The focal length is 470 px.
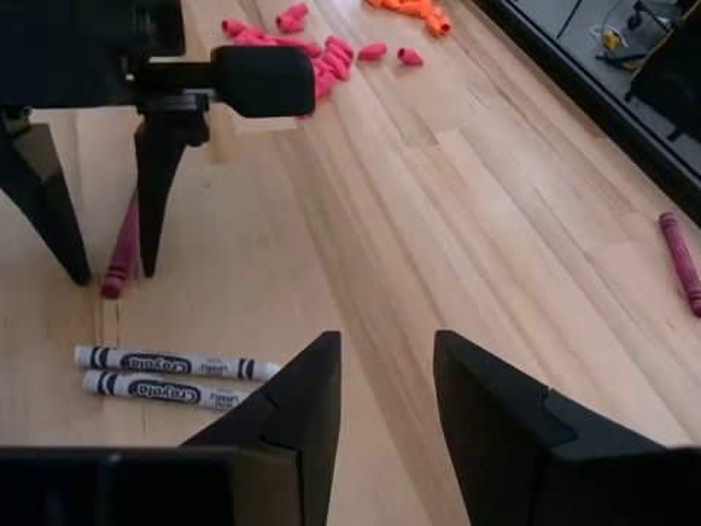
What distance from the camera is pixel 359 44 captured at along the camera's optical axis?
0.406 metres

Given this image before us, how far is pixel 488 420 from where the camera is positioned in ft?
0.249

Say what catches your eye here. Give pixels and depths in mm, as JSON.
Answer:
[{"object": "maroon stick", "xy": [120, 249], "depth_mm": 235}]

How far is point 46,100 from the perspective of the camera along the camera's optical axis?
0.156m

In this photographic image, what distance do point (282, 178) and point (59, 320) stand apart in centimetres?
14.2

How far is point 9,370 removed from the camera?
0.192 m

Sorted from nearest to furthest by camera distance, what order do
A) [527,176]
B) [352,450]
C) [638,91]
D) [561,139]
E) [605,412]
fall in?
[352,450] → [605,412] → [527,176] → [561,139] → [638,91]

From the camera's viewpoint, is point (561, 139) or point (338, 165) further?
point (561, 139)

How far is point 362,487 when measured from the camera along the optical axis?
0.188m

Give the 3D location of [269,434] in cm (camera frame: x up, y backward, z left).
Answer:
(-2.2, -6.0, 1.0)

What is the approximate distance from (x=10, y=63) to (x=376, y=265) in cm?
17.8

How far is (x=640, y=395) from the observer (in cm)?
24.0

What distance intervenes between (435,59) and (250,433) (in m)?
0.414

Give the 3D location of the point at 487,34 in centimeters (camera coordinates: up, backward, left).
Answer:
(22.4, -46.2, -13.4)

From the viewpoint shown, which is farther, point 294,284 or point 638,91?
point 638,91

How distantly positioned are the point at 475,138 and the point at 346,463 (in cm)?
25.4

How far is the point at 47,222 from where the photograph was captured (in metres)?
0.204

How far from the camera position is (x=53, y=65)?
150 mm
